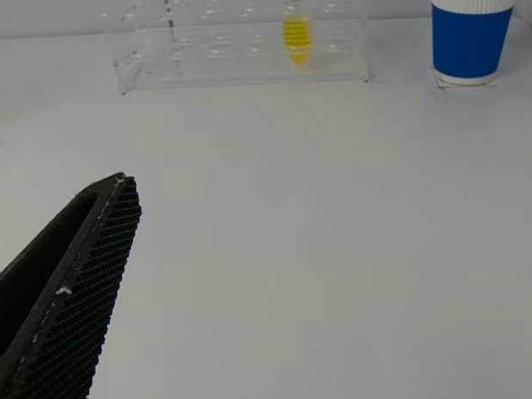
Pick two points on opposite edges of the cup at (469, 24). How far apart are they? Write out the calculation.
Actual size ≈ 6.3 cm
Edges: (432, 24), (508, 24)
Size in the image = 508 − 432 = 76 px
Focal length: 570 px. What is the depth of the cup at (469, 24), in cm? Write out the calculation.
Distance = focal length × actual size / size in the image = 570 × 6.3 / 76 = 47.2 cm
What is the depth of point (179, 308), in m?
0.306
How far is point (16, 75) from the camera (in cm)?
58.0
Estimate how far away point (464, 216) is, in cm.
36.0
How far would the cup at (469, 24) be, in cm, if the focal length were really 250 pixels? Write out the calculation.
Distance = focal length × actual size / size in the image = 250 × 6.3 / 76 = 20.7 cm
